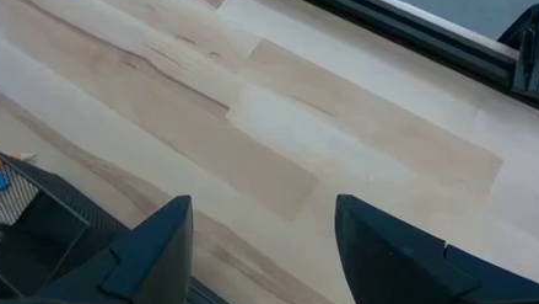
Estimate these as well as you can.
Compared with the fingertips, the organizer @ (5,230) sits off to the side by 19.9cm left.
As far as I can tell, the organizer @ (5,230) is 32.6cm from the camera.
